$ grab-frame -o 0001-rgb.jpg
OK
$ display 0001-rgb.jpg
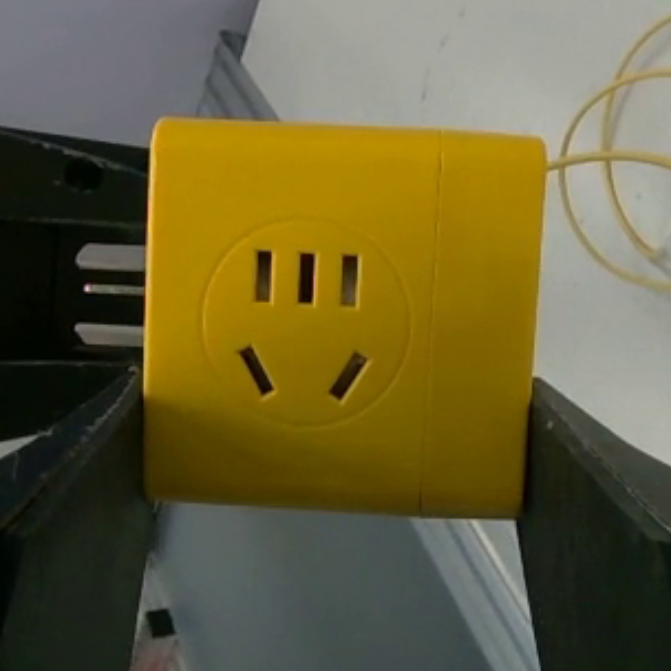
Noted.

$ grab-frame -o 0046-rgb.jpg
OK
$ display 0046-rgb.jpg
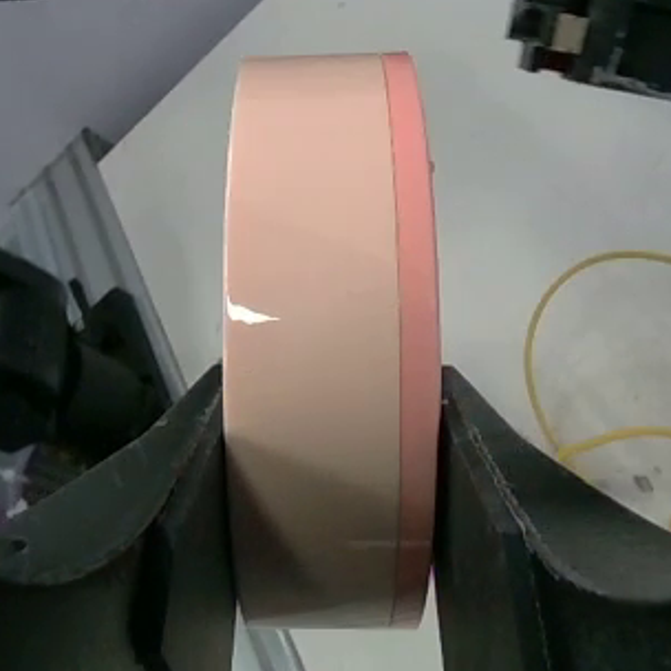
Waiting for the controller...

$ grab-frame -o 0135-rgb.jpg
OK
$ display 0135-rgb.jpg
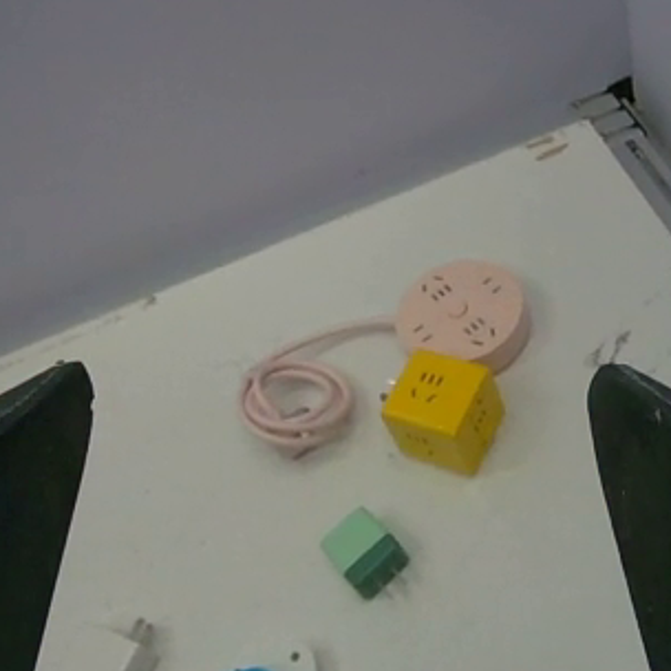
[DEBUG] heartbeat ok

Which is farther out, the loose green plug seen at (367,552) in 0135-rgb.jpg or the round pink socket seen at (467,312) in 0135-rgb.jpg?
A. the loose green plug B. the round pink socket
B
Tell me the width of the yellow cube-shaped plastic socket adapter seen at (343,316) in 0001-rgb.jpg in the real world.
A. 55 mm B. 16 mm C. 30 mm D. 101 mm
A
